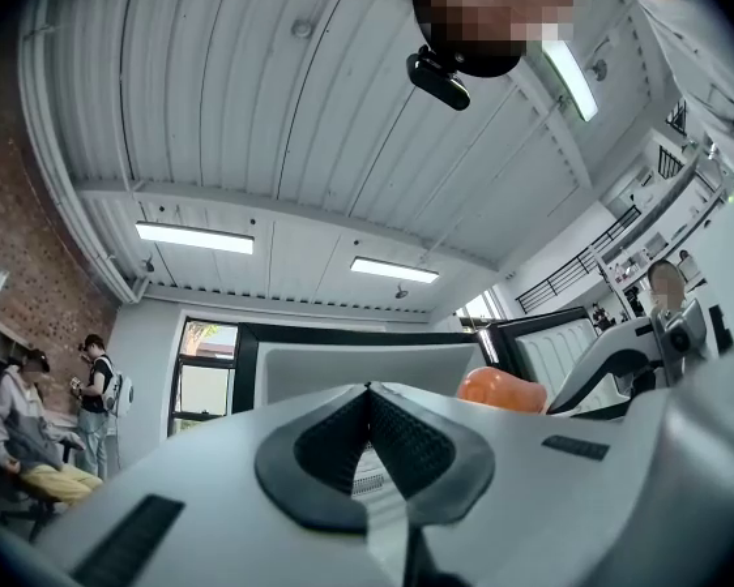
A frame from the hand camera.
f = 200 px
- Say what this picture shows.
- A wide-angle view past a robot gripper's dark, textured fingers shows a shiny orange object, a robot arm and several people in a room with a white ribbed ceiling.
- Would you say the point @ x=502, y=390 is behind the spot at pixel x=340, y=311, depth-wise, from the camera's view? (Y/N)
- N
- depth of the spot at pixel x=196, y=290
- 2.52 m
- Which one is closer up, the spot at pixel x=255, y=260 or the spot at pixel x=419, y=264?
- the spot at pixel x=255, y=260
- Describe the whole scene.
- The camera looks up past a pale gripper body with dark fingers into a large indoor space with a white ribbed ceiling and long bright lights. A brick wall and two people are on the left, with a window near them, while a glossy orange object, a grey and black robot arm and an upper level with black railings are on the right. Part of another person, with a blurred face and a dark device on the head, shows at the top.
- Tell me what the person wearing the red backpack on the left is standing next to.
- The backpack on the standing person at the left is white, not red, and that person is next to a brick wall.
